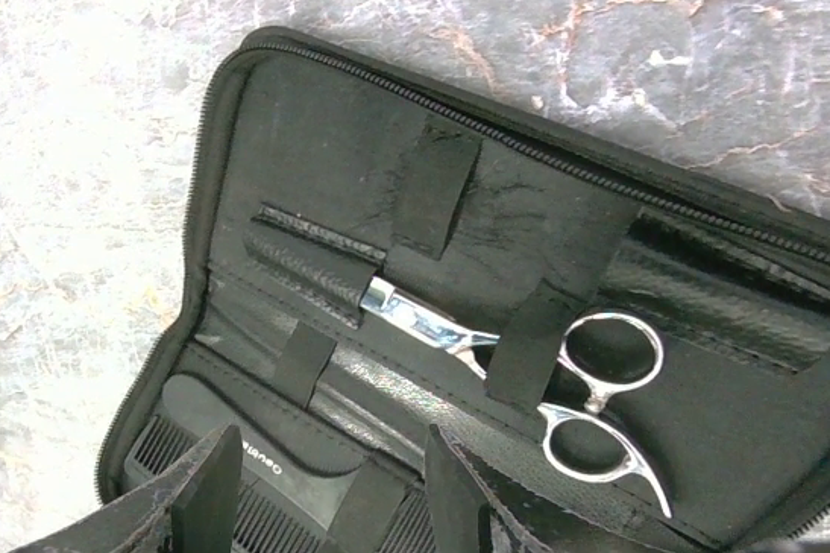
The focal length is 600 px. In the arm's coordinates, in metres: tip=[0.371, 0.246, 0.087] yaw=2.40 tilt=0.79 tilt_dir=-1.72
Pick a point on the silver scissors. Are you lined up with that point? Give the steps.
Silver scissors: pixel (383, 298)
Spot straight below the gripper: (426, 380)
Error right in the image ≈ -0.014 m
Error up in the image ≈ 0.028 m
Image right, in the arm's axes = (cos(yaw), sin(yaw)) = (cos(2.40), sin(2.40)) = (-0.737, 0.675)
Image up, in the arm's axes = (-sin(yaw), cos(yaw)) = (-0.675, -0.737)
Move = error right * image right + error up * image up = -0.014 * (-0.737, 0.675) + 0.028 * (-0.675, -0.737) = (-0.009, -0.030) m
Goal = tip + move = (0.371, 0.246) + (-0.009, -0.030) = (0.362, 0.216) m
Length of the move = sqrt((-0.009)^2 + (-0.030)^2) = 0.031 m
Lined up (within 0.02 m)? 0.031 >= 0.02, so no
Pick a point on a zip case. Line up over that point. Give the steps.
Zip case: pixel (427, 265)
Spot straight below the gripper: (426, 380)
Error right in the image ≈ 0.000 m
Error up in the image ≈ 0.040 m
Image right, in the arm's axes = (cos(yaw), sin(yaw)) = (cos(2.40), sin(2.40)) = (-0.737, 0.675)
Image up, in the arm's axes = (-sin(yaw), cos(yaw)) = (-0.675, -0.737)
Move = error right * image right + error up * image up = 0.000 * (-0.737, 0.675) + 0.040 * (-0.675, -0.737) = (-0.027, -0.029) m
Goal = tip + move = (0.371, 0.246) + (-0.027, -0.029) = (0.344, 0.217) m
Length of the move = sqrt((-0.027)^2 + (-0.029)^2) = 0.040 m
Lined up to begin with (within 0.02 m)? 0.040 >= 0.02, so no
